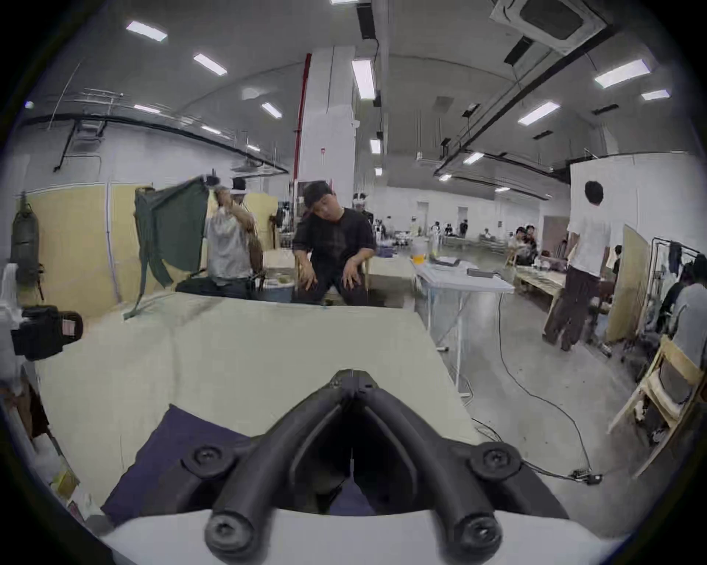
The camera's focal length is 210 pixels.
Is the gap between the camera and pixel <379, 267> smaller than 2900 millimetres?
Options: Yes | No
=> Yes
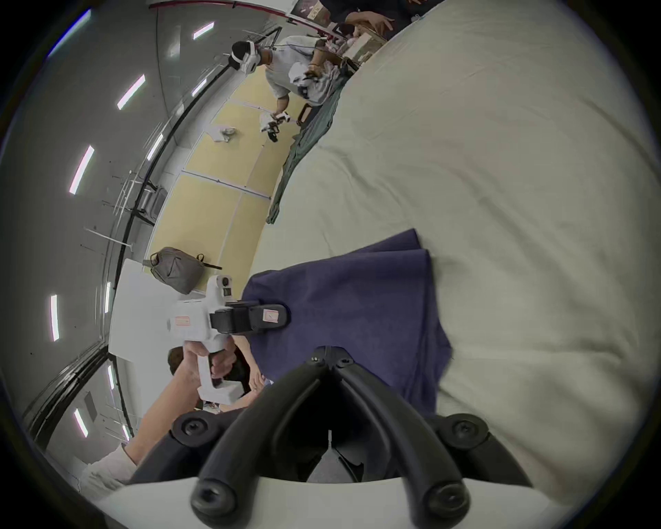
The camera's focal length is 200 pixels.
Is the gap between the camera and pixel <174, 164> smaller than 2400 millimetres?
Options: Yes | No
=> No
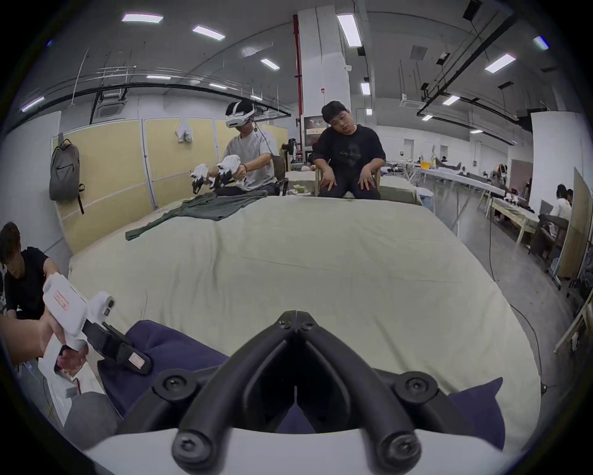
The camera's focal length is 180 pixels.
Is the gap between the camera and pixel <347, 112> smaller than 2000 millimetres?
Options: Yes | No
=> Yes
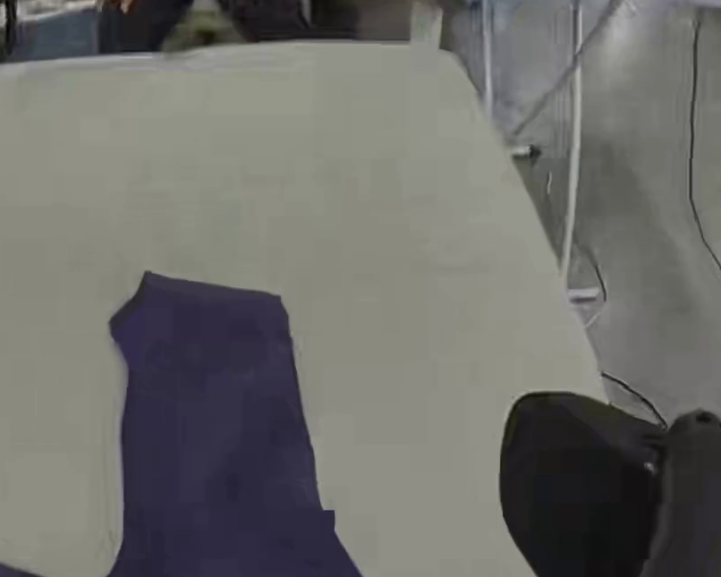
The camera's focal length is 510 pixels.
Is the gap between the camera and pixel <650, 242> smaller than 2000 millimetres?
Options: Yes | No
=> Yes
